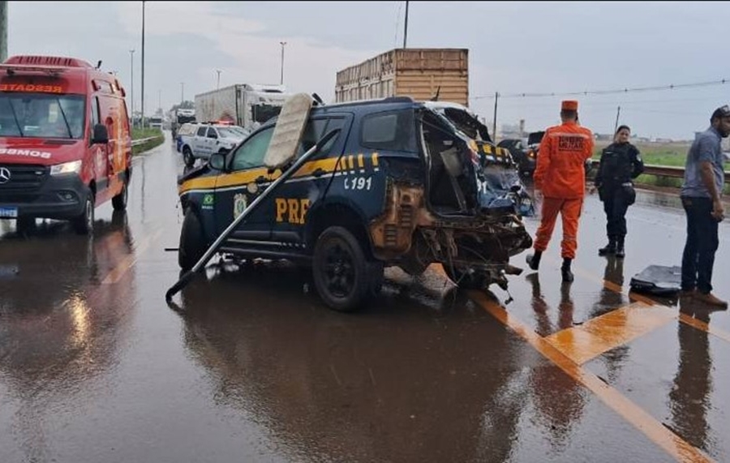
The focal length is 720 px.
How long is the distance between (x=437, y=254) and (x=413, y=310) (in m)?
0.69

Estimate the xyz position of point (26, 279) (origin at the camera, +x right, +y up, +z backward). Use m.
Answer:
(-3.52, -0.50, -7.46)

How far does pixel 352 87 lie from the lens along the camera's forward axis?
29.2 m

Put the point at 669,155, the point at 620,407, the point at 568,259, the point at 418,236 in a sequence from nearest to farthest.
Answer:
1. the point at 620,407
2. the point at 418,236
3. the point at 568,259
4. the point at 669,155

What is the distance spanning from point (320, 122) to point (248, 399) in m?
3.16

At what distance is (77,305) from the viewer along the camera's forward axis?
6.45m

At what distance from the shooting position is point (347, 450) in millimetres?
3674

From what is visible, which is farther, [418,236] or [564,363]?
[418,236]

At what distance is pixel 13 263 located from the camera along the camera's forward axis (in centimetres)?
832

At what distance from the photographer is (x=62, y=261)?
8477 millimetres

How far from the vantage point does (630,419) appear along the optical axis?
411 cm

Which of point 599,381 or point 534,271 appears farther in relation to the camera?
point 534,271

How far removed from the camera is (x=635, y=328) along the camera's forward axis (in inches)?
236

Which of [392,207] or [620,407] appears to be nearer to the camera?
[620,407]

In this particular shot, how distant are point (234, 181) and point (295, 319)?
2.06 metres

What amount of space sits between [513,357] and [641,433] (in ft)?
4.40

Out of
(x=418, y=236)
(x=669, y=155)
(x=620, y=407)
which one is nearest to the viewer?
(x=620, y=407)

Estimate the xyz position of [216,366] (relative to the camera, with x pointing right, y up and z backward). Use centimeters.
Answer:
(-102, -92, -491)

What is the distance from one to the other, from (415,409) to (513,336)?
1.76 metres

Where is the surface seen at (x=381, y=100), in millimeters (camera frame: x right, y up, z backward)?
(146, 1156, -6320)

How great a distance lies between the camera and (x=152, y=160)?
106 ft

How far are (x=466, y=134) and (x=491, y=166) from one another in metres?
0.52

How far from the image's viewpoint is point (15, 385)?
4484mm
